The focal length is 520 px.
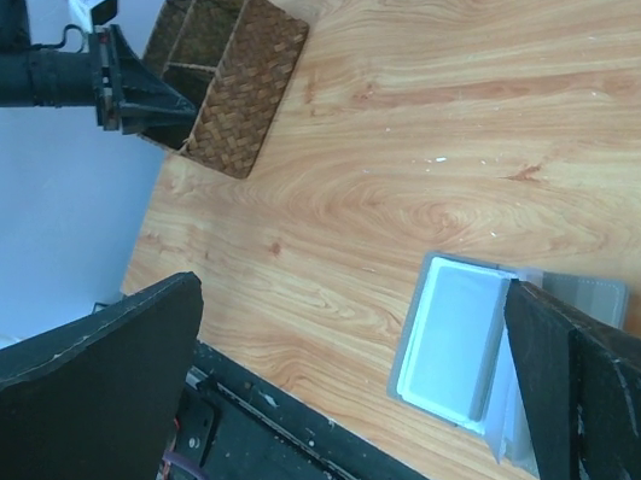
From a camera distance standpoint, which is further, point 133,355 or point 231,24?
point 231,24

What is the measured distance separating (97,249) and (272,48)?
433mm

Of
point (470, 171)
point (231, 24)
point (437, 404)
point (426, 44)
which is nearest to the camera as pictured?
point (437, 404)

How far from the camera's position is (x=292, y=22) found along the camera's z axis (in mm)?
558

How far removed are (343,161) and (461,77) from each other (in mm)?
131

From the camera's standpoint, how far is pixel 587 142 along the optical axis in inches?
11.68

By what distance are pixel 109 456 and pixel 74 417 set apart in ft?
0.053

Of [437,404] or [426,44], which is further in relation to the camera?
[426,44]

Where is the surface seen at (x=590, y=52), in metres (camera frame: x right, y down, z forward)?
(0.172, -0.119, 0.309)

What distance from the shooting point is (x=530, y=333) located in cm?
12.0

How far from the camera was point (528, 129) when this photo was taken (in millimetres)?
330

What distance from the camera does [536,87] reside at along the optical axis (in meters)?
0.334

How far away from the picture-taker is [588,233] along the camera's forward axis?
284 mm

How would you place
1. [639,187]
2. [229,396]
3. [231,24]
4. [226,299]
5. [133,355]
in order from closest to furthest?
1. [133,355]
2. [639,187]
3. [229,396]
4. [226,299]
5. [231,24]

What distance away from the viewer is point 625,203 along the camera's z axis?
0.271 metres

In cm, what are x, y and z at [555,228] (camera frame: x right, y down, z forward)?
(14.2, -0.7, 29.9)

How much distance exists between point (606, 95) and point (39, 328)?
0.777 meters

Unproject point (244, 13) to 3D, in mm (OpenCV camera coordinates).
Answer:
(-76, -229, 524)

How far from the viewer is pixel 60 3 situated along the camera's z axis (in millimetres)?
728

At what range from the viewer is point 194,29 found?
2.126 ft

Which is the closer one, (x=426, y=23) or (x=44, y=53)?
(x=426, y=23)

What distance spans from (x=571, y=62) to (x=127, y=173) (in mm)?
669

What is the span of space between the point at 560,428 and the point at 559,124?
26.2 cm
